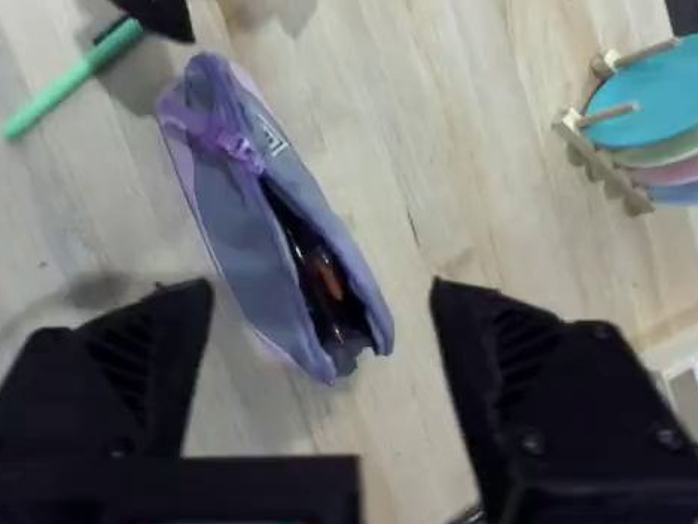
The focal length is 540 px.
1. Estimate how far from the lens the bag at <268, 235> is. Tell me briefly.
Depth: 30.1 centimetres.
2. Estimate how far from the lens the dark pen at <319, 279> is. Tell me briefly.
Depth: 37.2 centimetres.
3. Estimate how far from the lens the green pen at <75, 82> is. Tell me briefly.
Depth: 34.2 centimetres.
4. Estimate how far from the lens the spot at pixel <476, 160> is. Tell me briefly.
Depth: 45.5 centimetres.
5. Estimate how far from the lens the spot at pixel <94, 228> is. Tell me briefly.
Depth: 35.4 centimetres.
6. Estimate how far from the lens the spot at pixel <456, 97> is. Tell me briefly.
Depth: 44.7 centimetres.
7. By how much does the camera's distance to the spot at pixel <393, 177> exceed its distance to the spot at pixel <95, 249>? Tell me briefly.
Something like 7.4 centimetres.
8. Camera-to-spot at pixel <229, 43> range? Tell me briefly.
38.1 centimetres, roughly.
